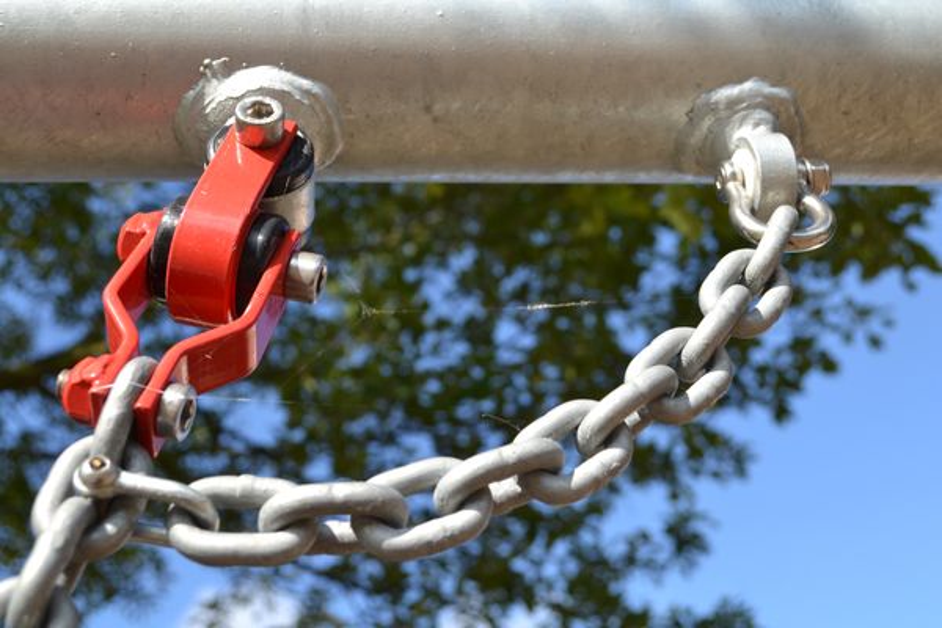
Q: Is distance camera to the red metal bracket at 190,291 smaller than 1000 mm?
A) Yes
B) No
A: A) Yes
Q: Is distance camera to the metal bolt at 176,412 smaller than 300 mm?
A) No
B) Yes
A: A) No
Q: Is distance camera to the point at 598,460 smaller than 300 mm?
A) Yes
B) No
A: B) No
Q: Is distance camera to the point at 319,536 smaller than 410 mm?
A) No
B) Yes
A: A) No
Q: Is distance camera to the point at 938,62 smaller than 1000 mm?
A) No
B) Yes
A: B) Yes
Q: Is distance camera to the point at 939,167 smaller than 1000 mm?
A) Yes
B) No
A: A) Yes
